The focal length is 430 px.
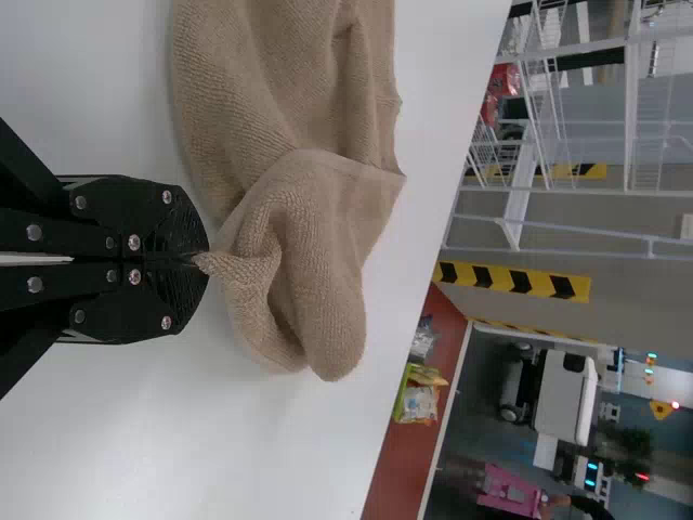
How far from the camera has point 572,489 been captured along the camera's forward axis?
7.742m

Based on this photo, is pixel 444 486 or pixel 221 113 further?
pixel 444 486

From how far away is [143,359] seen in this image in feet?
0.752

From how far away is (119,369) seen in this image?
21.9 cm

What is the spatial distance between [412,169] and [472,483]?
370.3 centimetres

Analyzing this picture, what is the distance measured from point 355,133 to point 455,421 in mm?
3031

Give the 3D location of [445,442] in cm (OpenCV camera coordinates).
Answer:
(63.2, 124.7, 285.3)

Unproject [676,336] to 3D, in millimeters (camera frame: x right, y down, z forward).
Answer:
(1520, 371, 1978)

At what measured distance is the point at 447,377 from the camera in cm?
277.6

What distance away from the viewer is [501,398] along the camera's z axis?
3.910 metres

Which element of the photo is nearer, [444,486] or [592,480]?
[444,486]

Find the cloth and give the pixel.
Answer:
[314, 239]

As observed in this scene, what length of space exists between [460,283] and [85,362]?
7.107 feet

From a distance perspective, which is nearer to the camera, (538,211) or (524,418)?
(538,211)

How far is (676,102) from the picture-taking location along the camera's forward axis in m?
2.041

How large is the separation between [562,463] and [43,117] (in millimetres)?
9109

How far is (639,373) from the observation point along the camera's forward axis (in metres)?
9.984

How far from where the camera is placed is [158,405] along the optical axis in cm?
23.8
